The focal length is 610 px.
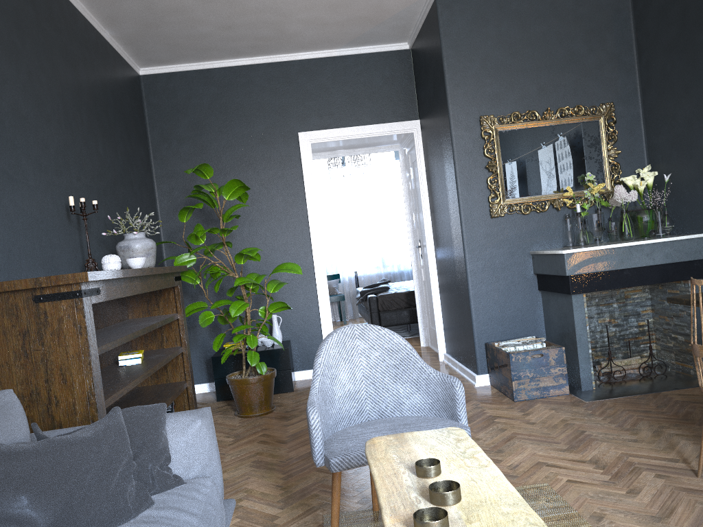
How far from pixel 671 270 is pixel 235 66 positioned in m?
4.02

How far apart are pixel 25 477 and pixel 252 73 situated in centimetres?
465

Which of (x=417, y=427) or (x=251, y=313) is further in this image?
(x=251, y=313)

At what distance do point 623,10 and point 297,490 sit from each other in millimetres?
4207

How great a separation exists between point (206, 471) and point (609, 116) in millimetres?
3956

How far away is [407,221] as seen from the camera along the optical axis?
6.67m

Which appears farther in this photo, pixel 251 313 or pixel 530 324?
pixel 251 313

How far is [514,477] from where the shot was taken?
9.25 feet

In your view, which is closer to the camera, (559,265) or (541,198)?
(559,265)

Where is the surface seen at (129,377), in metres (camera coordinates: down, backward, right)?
(0.54, -3.17, -1.16)

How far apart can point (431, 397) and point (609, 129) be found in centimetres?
311

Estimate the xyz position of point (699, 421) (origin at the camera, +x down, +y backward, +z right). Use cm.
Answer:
(80, -327, 187)

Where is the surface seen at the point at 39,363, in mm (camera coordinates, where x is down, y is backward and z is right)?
(358, -2416, -1238)

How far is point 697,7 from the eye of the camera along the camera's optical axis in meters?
3.92

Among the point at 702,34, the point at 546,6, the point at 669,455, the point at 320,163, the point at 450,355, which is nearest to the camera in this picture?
the point at 669,455

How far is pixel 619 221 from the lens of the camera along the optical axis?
4.40 metres

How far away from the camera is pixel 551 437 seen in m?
3.30

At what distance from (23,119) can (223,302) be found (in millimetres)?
1951

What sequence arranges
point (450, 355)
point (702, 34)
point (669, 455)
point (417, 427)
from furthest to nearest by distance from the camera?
point (450, 355) > point (702, 34) > point (669, 455) > point (417, 427)

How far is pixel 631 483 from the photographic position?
261 cm

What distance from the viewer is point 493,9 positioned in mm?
4582

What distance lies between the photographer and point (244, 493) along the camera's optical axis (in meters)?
3.02

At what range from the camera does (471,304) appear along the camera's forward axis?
15.2ft
